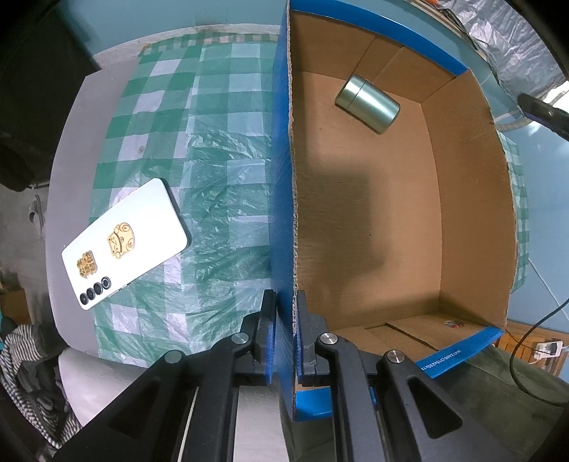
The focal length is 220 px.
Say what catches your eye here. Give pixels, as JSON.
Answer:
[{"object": "box wall", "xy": [284, 213]}]

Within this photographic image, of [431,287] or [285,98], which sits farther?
[431,287]

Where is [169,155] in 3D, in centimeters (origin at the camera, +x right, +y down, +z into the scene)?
(-11.2, -8.2, 18.3)

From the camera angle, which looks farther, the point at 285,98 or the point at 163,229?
the point at 163,229

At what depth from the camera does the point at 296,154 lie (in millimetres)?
201

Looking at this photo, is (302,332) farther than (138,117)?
No

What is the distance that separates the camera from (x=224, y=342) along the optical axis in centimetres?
7.5

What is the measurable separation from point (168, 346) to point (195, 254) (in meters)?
0.10

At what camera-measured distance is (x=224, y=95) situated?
0.631 feet

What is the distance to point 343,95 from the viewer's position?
185 millimetres

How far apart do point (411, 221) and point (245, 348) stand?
227mm

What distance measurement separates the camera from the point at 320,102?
0.681 ft

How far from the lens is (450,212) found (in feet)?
0.69

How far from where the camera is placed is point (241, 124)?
0.20 m

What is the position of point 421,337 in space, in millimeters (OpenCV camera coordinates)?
(132, 94, 162)

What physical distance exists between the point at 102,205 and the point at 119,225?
3.8 centimetres

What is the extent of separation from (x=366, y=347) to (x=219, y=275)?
0.15 meters

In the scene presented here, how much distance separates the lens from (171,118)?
0.601 feet
